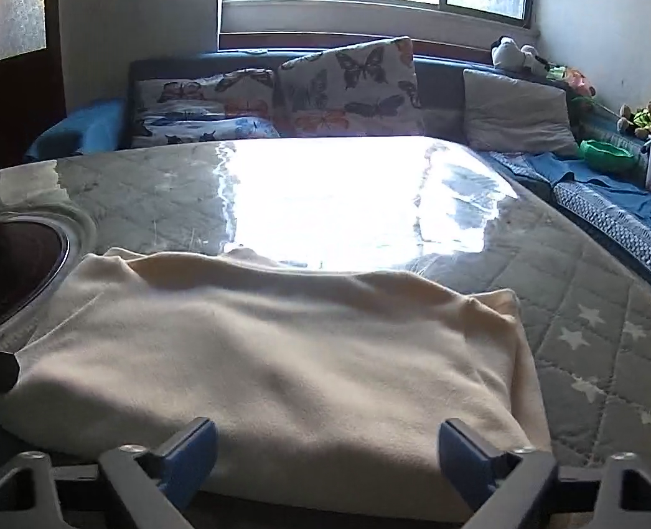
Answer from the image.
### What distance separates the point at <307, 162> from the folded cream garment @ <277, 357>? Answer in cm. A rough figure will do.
38 centimetres

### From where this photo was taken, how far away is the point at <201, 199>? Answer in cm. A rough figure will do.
44 centimetres

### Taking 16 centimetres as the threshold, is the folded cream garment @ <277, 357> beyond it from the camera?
yes

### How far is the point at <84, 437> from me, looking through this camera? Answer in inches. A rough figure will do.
7 inches

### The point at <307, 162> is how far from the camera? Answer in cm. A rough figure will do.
55 centimetres

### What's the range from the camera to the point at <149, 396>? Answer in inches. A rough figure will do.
7 inches

